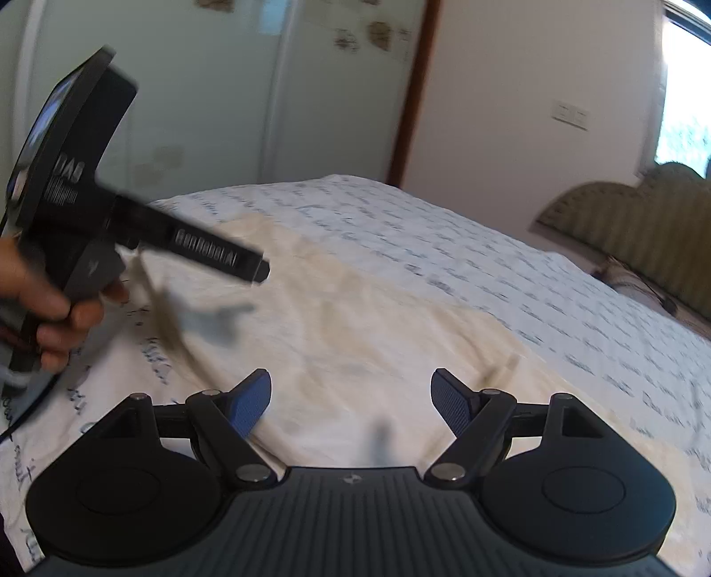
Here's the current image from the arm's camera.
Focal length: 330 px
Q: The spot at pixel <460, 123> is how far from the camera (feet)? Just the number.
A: 4.5
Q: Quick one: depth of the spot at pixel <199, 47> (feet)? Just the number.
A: 2.1
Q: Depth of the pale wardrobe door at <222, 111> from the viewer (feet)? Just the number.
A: 2.6
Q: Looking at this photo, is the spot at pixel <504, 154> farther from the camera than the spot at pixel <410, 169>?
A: no
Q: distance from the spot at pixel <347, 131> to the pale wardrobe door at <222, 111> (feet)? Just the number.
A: 2.0
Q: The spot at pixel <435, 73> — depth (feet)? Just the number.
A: 4.5
